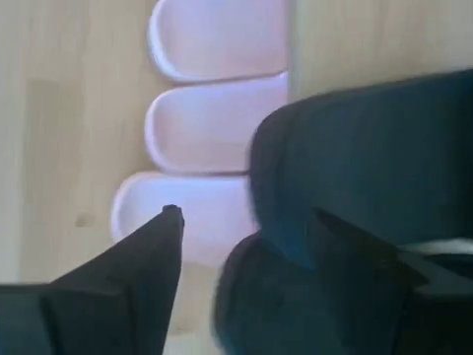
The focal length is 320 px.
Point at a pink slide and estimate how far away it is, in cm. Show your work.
Location: (205, 118)
Edges: (212, 84), (225, 172)
Size in the image = sqrt((225 - 212)^2 + (172 - 84)^2) = 89 px
True size: about 8.1 cm
Depth = focal length * true size / size in the image = 320 * 8.1 / 89 = 29.1 cm
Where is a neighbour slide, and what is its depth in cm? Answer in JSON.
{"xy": [211, 198], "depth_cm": 30.4}
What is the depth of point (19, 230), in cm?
28.7
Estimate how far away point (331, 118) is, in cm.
15.5
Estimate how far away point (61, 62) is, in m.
0.276
